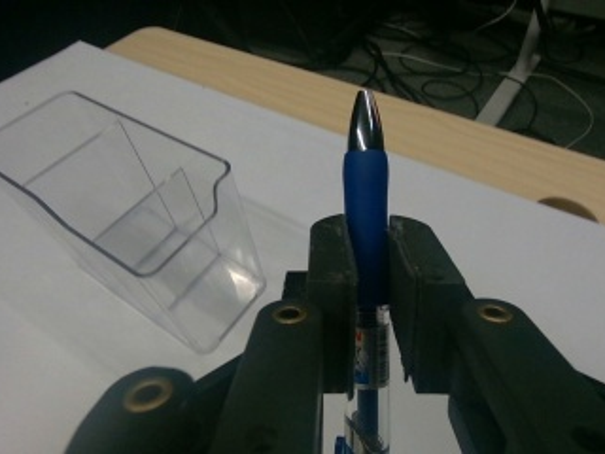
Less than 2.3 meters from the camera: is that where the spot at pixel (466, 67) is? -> Yes.
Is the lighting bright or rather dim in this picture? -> The lighting is rather dim, especially in the dark background.
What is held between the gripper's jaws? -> A blue pen
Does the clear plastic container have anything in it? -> No, the clear plastic container looks empty.
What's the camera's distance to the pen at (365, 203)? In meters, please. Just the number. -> 0.085
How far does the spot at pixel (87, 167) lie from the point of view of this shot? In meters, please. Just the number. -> 0.222
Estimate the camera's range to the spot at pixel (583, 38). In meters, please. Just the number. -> 1.512
